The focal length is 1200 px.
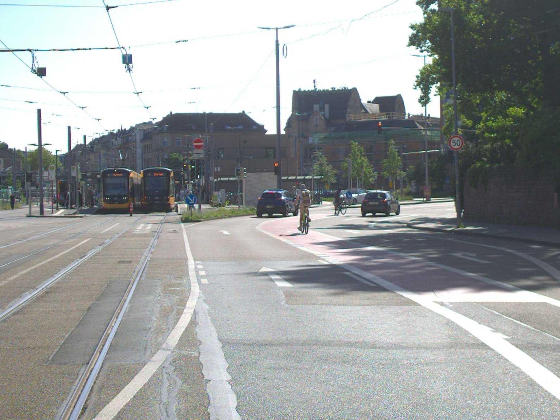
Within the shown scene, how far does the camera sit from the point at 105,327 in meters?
13.5

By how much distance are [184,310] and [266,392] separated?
6.18 metres

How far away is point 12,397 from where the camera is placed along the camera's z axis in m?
8.85

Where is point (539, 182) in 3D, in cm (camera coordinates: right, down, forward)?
(979, -102, 4523)

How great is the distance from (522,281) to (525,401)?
36.6 ft

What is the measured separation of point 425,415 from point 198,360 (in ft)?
9.81

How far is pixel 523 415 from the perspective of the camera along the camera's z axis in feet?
27.6

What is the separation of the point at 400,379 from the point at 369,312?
17.0 feet

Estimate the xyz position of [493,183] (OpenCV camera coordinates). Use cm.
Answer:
(921, -114, 5184)

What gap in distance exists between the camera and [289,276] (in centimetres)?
2072

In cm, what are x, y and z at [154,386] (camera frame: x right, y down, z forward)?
(-98, 136, 929)

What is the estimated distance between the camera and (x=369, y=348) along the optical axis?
38.8ft

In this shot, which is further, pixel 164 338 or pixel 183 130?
pixel 183 130

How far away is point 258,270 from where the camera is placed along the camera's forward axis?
22510 millimetres

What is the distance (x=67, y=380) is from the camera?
9676mm

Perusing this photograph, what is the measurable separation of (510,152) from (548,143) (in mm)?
13466

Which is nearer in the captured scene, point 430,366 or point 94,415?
point 94,415

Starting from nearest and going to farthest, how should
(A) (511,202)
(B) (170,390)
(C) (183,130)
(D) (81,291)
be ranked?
(B) (170,390) < (D) (81,291) < (A) (511,202) < (C) (183,130)

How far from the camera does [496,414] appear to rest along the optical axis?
856cm

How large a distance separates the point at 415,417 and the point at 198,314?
6747 millimetres

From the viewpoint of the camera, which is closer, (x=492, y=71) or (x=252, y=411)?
(x=252, y=411)

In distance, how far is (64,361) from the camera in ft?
35.4

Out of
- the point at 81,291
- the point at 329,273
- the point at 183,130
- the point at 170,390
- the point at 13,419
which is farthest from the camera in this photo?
the point at 183,130
